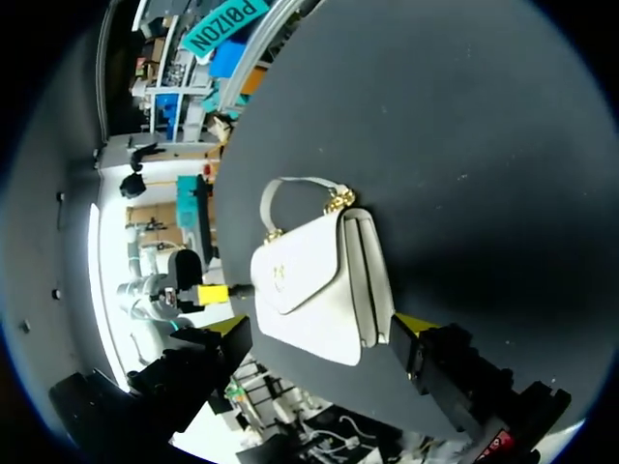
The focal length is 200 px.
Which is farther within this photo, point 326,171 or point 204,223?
point 204,223

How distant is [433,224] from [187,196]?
157.0 centimetres

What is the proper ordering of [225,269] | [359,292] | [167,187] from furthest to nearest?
[167,187] > [225,269] > [359,292]

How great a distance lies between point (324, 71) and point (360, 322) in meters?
0.305

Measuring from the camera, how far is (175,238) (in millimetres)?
2578

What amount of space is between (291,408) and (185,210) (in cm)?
229.0

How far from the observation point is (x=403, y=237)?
0.166m

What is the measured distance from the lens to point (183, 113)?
229.6 cm

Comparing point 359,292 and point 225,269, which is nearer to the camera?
point 359,292

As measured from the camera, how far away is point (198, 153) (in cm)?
293.2

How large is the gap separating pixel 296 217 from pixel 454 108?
0.237m

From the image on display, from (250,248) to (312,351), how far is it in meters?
0.323

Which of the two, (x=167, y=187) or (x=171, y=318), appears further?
(x=167, y=187)

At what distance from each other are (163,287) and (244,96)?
6.806ft

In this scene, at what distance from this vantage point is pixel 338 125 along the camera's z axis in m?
0.209

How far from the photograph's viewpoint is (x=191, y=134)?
2.617 metres

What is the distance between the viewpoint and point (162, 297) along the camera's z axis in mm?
278

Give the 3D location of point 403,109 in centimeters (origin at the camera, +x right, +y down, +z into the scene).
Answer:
(7.5, -11.7, 14.6)

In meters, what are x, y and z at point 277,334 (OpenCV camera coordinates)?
(-0.058, 0.126, 0.250)

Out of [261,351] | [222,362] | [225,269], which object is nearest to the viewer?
[222,362]

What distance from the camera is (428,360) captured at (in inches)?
2.49

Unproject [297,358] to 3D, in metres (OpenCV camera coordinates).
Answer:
(-0.044, 0.223, 0.341)

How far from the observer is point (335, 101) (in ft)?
0.677
